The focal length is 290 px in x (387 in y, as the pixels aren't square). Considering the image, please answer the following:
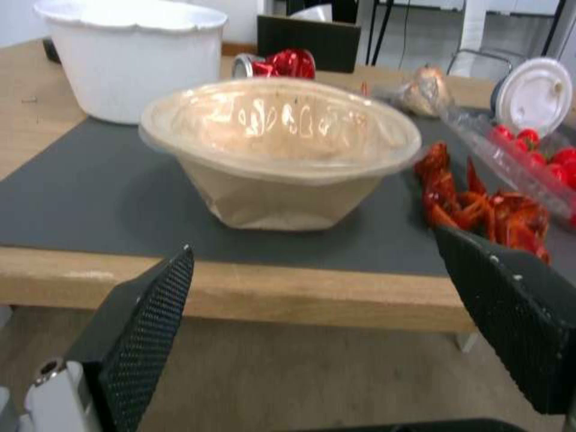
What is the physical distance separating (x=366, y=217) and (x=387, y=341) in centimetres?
98.4

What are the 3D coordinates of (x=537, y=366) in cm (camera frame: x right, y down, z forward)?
(6.3, 2.8, 7.3)

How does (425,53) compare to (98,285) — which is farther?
(425,53)

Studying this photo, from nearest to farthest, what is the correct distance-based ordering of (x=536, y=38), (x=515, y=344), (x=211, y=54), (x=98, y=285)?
(x=515, y=344), (x=98, y=285), (x=211, y=54), (x=536, y=38)

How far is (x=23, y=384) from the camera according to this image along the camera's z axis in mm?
912

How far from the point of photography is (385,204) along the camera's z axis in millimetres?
286

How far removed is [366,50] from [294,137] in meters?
2.61

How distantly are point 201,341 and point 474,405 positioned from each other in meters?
0.98

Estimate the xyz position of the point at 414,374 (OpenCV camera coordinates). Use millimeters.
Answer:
(462, 426, 1052)

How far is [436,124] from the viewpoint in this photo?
46.1 centimetres

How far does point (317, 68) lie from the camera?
664mm

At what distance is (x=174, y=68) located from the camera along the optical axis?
1.134 feet

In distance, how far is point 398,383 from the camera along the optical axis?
3.372 ft

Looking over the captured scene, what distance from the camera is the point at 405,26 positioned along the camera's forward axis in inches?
98.48

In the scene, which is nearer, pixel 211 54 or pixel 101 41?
pixel 101 41

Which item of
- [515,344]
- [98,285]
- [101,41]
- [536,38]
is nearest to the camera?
[515,344]

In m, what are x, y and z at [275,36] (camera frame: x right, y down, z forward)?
(-0.027, -0.293, 0.628)

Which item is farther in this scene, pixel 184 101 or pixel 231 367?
pixel 231 367

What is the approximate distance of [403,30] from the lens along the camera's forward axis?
8.433 ft

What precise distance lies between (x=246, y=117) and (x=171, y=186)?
8.7 centimetres

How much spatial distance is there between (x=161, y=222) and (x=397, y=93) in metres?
0.41

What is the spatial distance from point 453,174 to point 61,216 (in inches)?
15.52

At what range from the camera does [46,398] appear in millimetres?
61
